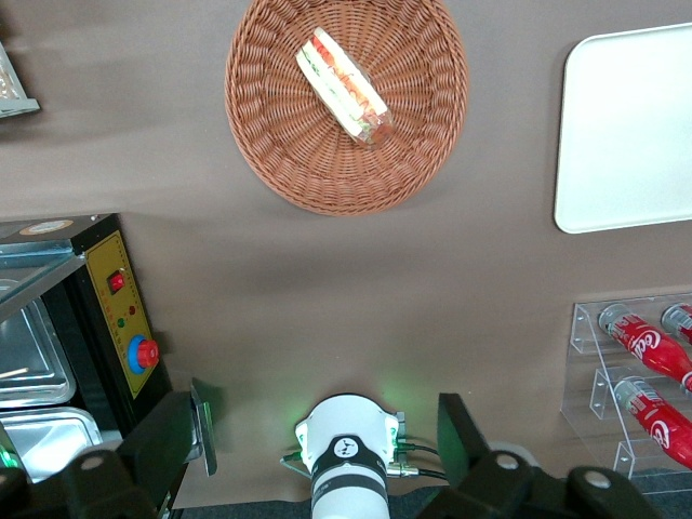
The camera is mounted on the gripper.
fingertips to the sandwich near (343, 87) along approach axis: 329 millimetres.
